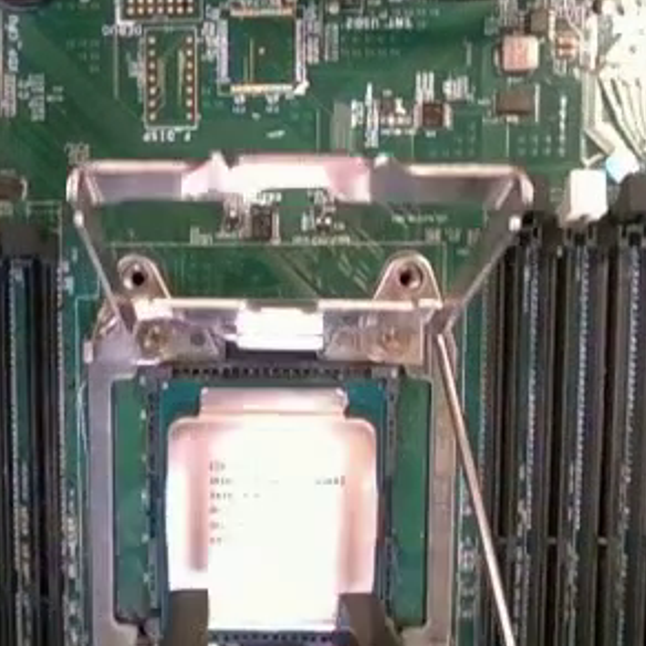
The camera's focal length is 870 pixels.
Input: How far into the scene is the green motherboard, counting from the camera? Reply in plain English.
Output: Maybe 7.1 inches.
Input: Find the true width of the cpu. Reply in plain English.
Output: It measures about 1.7 inches.
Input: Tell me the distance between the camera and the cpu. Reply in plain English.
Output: Its depth is about 7.0 inches.
